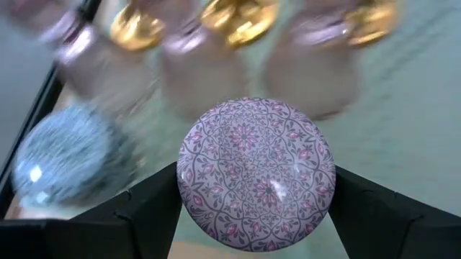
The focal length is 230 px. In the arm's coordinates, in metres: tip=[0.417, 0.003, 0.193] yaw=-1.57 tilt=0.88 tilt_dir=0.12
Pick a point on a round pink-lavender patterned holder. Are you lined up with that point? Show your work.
Round pink-lavender patterned holder: at (256, 183)
Where the gripper would land if lowered vertically: (254, 172)
Offset right in the image ≈ 0.002 m
Offset up in the image ≈ -0.013 m
Image right, in the arm's axes = (cos(yaw), sin(yaw)) = (cos(-1.57), sin(-1.57)) = (0.001, -1.000)
Image up, in the arm's axes = (-sin(yaw), cos(yaw)) = (1.000, 0.001)
Move = offset right * image right + offset up * image up = 0.002 * (0.001, -1.000) + (-0.013) * (1.000, 0.001) = (-0.013, -0.002) m
Target = tip + move = (0.417, 0.003) + (-0.013, -0.002) = (0.404, 0.001) m
Distance to move = sqrt((-0.013)^2 + (-0.002)^2) = 0.013 m
Lined up (within 0.02 m)? 0.013 < 0.02, so yes
